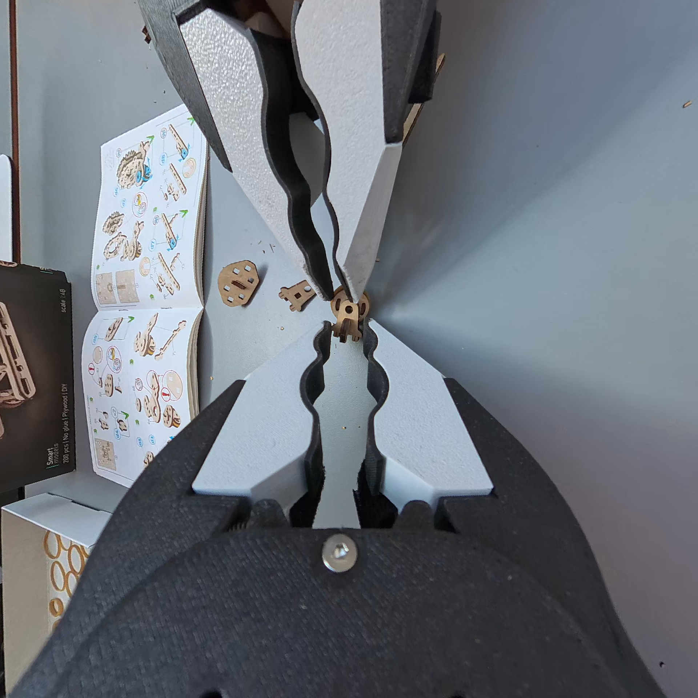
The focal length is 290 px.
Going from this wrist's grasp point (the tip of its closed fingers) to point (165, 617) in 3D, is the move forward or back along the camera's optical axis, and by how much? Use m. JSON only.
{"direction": "back", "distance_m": 0.109}

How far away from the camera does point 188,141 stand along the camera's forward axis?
8.59 inches

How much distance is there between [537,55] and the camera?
0.124 meters

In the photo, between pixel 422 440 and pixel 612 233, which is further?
pixel 612 233

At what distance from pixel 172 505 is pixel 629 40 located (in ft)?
0.701

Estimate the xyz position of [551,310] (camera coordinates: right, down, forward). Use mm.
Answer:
(85, -16, 122)

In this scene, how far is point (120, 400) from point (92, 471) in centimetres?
10.0

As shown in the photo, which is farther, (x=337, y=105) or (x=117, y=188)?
(x=117, y=188)

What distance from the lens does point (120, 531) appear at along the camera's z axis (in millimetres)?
57

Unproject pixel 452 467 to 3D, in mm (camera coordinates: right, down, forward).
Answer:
(24, 28, 68)

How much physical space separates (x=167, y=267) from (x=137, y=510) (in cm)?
20.5

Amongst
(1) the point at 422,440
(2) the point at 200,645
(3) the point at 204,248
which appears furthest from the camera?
(3) the point at 204,248

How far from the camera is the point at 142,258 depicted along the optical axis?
23.3 cm

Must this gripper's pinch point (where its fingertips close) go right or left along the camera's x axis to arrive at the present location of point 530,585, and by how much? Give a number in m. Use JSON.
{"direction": "right", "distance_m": 0.029}

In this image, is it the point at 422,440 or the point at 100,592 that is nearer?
the point at 100,592

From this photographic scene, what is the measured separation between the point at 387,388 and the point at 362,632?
0.058 metres

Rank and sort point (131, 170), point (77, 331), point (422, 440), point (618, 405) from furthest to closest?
point (77, 331), point (131, 170), point (618, 405), point (422, 440)

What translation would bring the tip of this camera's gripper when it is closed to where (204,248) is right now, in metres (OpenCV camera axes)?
(-0.105, -0.059, 0.061)

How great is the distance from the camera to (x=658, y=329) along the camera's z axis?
108mm

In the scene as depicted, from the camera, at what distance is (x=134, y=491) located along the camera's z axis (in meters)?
0.064

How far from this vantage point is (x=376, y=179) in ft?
0.323

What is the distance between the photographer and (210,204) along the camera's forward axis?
0.210 metres

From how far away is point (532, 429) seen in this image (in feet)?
0.411

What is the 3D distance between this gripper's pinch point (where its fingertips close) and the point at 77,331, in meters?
0.304

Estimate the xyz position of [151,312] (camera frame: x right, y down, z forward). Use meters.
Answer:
(-0.160, -0.030, 0.237)

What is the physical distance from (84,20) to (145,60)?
12.6 centimetres

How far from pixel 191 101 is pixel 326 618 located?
0.494 feet
